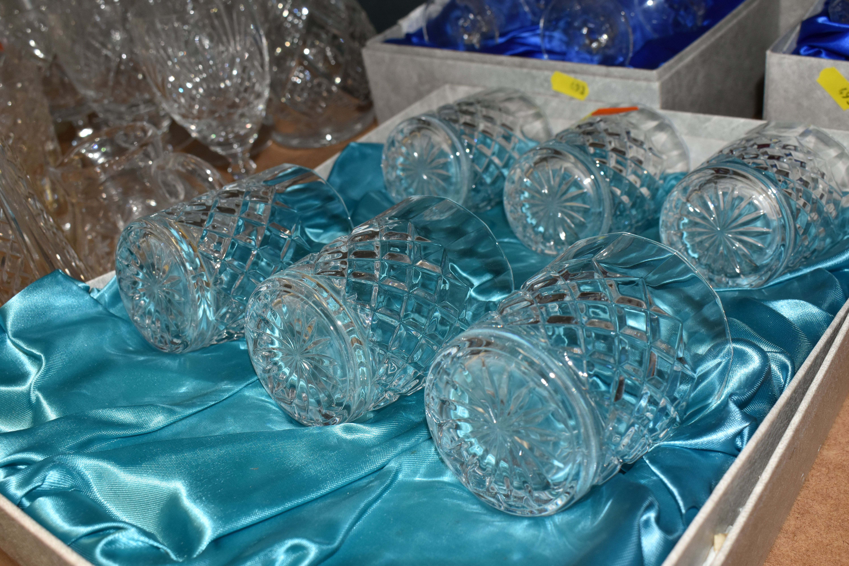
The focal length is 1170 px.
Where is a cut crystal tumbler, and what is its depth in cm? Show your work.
Location: (577, 373)
Edge pixels: (447, 465), (705, 282)
Apparent span = sqrt((705 - 447)^2 + (465 - 282)^2) = 316 px
True span ≈ 10.6 cm
Distance = focal length * true span / apparent span = 1170 * 10.6 / 316 = 39.2 cm
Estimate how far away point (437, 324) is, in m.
0.443
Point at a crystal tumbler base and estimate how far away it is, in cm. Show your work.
Location: (513, 423)
Edge pixels: (450, 346), (575, 499)
Apparent span = sqrt((575 - 450)^2 + (499 - 346)^2) = 198 px
True span ≈ 6.4 cm
Distance = focal length * true span / apparent span = 1170 * 6.4 / 198 = 37.8 cm
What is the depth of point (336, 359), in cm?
41.8
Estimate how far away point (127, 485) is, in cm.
44.4
